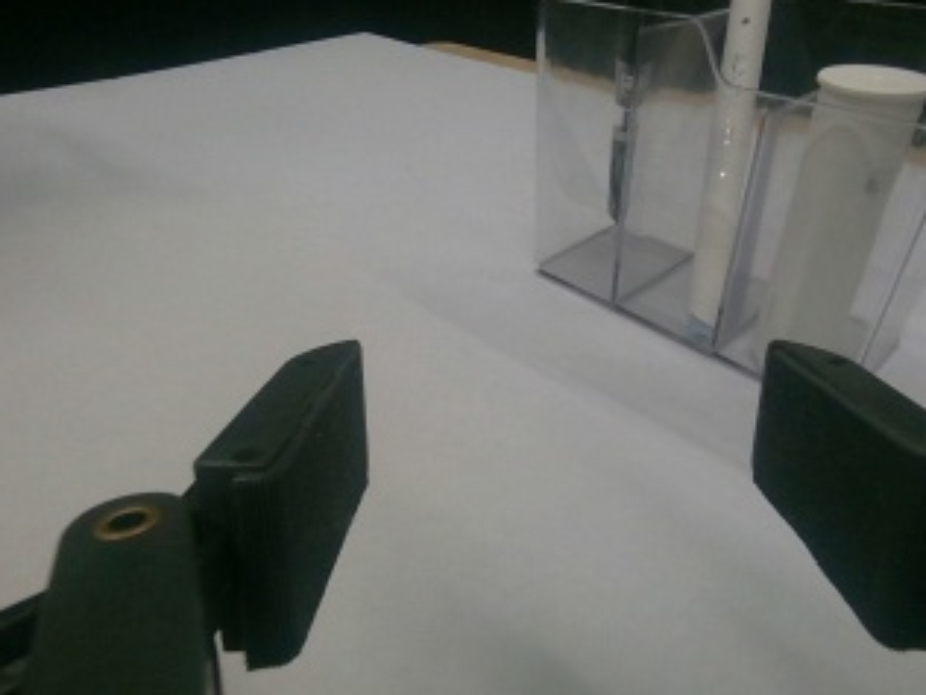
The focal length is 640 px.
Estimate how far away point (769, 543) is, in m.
0.154
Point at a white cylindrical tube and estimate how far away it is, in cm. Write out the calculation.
Position in the image: (871, 95)
Opposite edges: (789, 206), (877, 228)
Span in the image = √((877 − 789)² + (228 − 206)²) = 91 px
Real span ≈ 2.2 cm
Depth = focal length × real span ÷ span in the image = 640 × 2.2 ÷ 91 = 15.5 cm
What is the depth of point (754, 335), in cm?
19.8
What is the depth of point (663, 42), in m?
0.177
